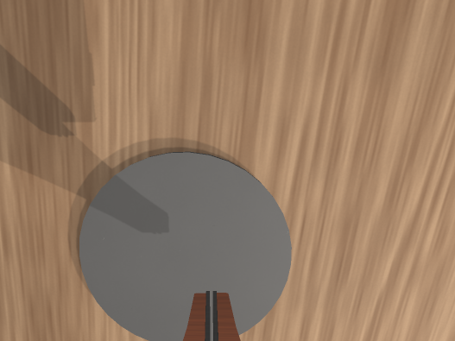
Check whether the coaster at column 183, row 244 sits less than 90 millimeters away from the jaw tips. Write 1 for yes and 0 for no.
1

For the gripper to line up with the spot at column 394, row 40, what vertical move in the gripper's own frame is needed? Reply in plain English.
Shift 88 millimeters up to line up.

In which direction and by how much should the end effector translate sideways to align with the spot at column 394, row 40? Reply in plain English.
Around 70 millimeters right.

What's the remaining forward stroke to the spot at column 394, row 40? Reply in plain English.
Around 38 millimeters to go.

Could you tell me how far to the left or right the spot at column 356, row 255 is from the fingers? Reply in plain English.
That's 67 millimeters right.

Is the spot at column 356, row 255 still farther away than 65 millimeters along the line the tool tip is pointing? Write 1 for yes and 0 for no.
0

